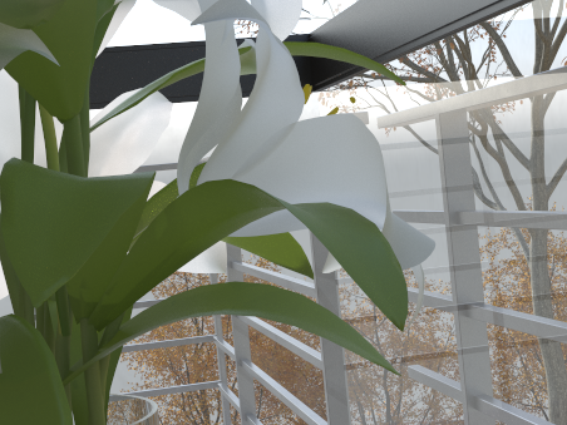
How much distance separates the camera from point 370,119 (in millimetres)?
3539

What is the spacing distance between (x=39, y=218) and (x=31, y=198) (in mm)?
13

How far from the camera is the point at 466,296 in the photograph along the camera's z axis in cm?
523

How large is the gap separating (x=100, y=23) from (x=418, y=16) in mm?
667

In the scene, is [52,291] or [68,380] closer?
[52,291]

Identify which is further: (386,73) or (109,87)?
(109,87)

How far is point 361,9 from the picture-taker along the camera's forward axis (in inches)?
57.6

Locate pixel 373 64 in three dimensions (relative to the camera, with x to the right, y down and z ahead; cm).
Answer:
(5, -9, 65)

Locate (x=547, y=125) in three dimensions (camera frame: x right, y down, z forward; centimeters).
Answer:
(70, -23, 295)

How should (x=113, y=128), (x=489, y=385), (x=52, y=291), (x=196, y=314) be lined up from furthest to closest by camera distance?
(x=489, y=385), (x=113, y=128), (x=196, y=314), (x=52, y=291)

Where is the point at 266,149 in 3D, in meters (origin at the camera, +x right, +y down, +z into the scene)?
(-0.01, -0.03, 0.52)

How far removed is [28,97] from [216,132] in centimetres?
10

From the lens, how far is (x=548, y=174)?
2.81 meters

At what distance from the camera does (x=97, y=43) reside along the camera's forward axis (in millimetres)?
643

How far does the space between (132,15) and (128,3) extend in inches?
146

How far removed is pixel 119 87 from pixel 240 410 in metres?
5.57

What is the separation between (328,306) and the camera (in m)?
6.79

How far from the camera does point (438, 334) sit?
10.9 feet

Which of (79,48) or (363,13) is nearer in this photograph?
(79,48)

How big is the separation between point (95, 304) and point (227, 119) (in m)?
0.12

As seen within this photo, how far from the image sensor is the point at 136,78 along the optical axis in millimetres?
1718

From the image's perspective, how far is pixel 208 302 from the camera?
1.75 ft

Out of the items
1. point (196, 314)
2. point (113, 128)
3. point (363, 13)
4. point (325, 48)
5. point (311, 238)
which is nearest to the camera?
point (196, 314)
